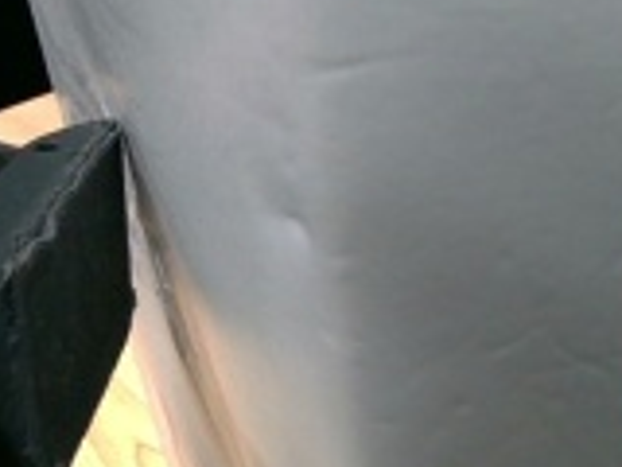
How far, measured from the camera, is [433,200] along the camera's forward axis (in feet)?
0.171

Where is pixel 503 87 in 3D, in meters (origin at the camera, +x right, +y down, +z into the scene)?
(0.011, -0.008, 0.048)

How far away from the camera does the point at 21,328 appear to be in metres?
0.074

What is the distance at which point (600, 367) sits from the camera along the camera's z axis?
0.197 ft

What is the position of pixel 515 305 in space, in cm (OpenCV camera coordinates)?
(1.4, 0.5, 5.7)

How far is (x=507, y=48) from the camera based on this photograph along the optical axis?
0.046 metres

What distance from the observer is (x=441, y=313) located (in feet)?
0.187

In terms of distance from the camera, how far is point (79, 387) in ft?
0.288

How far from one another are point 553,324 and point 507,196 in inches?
0.44

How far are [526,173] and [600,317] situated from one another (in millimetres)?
13

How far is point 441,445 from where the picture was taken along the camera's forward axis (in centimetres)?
6.3

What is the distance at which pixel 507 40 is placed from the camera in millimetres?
46

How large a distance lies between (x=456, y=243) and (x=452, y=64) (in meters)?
0.012

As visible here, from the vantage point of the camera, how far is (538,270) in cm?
5.5

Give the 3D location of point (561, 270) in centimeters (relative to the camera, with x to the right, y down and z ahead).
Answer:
(1.6, 0.2, 5.5)
